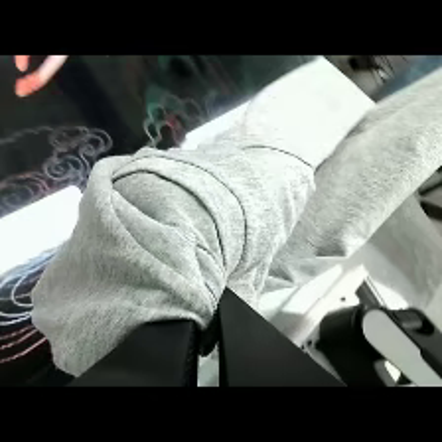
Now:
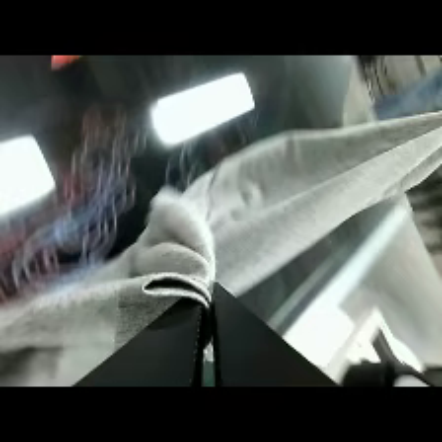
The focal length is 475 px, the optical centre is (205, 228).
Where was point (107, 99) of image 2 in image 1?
[68, 119]
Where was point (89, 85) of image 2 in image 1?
[51, 110]
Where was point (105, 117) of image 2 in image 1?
[68, 133]
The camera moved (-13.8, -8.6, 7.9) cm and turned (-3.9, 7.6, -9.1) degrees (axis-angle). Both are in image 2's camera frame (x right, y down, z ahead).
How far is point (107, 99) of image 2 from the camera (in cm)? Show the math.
In image 1: (68, 119)
Lens distortion: small
With the camera's turn undone = (68, 119) rotated by (3.9, -7.6, 9.1) degrees = (17, 51)
Disparity in x = 17 − 107 = -90 px
Pixels from centre = 17 − 205 = -188 px
Depth = (focal length × move right − pixels from centre × move ahead) / disparity = (475 × (-13.8) − (-188) × 7.9) / (-90) = (-6555 − (-1485.2)) / (-90) = -5069.8 / (-90) = 56.3 cm
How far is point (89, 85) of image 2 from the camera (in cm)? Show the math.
In image 1: (51, 110)
Lens distortion: small
With the camera's turn undone = (51, 110) rotated by (3.9, -7.6, 9.1) degrees = (-1, 38)
Disparity in x = -1 − 89 = -90 px
Pixels from centre = -1 − 205 = -206 px
Depth = (focal length × move right − pixels from centre × move ahead) / disparity = (475 × (-13.8) − (-206) × 7.9) / (-90) = (-6555 − (-1627.4)) / (-90) = -4927.6 / (-90) = 54.8 cm
